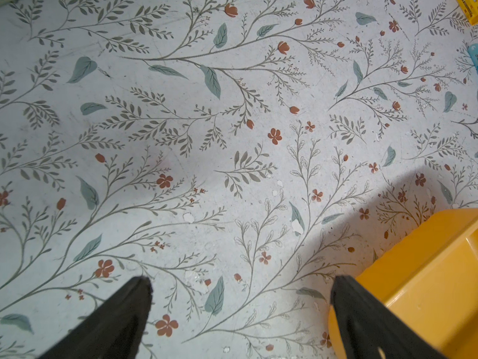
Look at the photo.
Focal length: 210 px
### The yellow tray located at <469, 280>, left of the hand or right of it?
Going by the photo, right.

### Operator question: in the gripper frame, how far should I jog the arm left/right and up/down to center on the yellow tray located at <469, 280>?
Shift 280 mm right and 156 mm down.

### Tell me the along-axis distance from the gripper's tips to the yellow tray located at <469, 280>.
About 119 mm along the axis.

